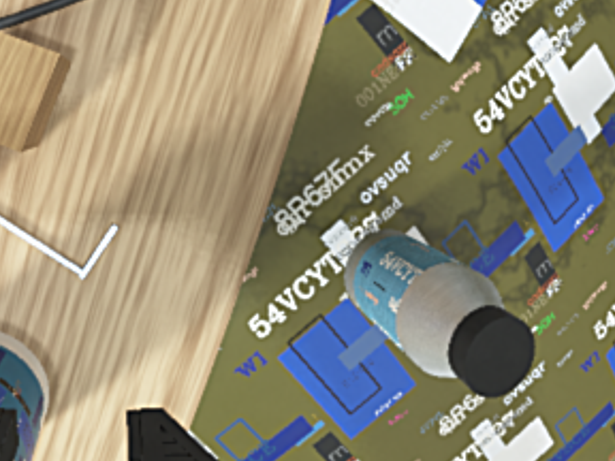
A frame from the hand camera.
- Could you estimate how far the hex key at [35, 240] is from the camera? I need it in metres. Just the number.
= 0.264
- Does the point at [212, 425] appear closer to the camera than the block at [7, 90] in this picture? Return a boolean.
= false
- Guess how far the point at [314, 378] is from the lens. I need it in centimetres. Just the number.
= 31.9
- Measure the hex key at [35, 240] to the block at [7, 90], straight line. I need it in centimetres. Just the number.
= 7.9
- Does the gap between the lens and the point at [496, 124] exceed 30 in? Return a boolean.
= false
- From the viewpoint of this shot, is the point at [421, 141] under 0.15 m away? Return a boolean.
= false
